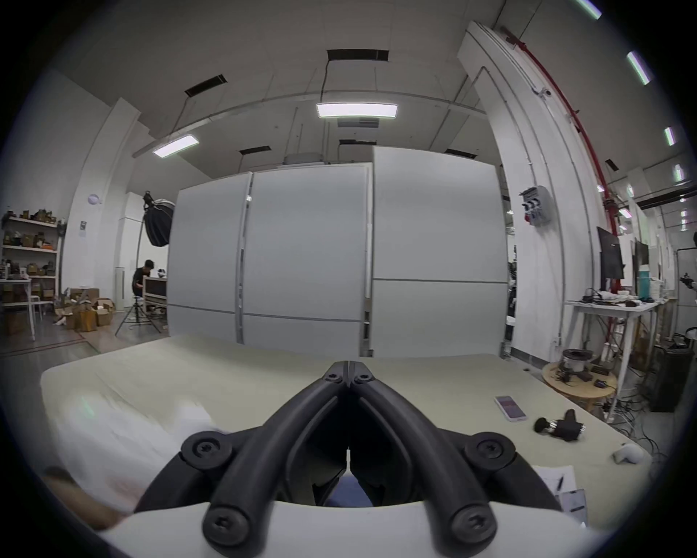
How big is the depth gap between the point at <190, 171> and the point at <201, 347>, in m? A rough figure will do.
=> 5.2
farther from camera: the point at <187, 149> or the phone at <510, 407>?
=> point at <187, 149>
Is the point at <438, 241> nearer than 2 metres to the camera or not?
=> Yes.
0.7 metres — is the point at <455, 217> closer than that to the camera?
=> No.
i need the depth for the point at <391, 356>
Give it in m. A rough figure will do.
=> 1.4
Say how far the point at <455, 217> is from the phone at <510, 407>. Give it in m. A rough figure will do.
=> 1.4
